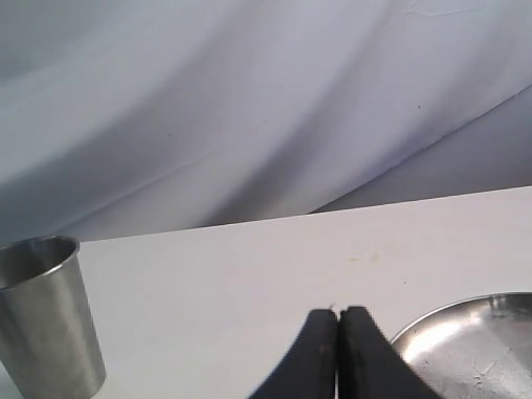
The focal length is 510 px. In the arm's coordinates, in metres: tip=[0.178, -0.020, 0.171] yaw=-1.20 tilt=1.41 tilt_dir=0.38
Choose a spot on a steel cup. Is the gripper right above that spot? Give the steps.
Steel cup: pixel (47, 320)
Spot straight below the gripper: below the picture
Error right in the picture ≈ -0.211 m
Error up in the picture ≈ 0.191 m
Picture right, in the arm's axes = (cos(yaw), sin(yaw)) = (cos(-1.20), sin(-1.20)) = (0.362, -0.932)
Picture up, in the arm's axes = (-sin(yaw), cos(yaw)) = (0.932, 0.362)
Move = error right × picture right + error up × picture up = -0.211 × (0.362, -0.932) + 0.191 × (0.932, 0.362) = (0.102, 0.266) m
Goal = tip + move = (0.178, -0.020) + (0.102, 0.266) = (0.280, 0.246) m
Distance to move = √(0.102² + 0.266²) = 0.285 m
Lined up (within 0.02 m)? 0.285 ≥ 0.02, so no
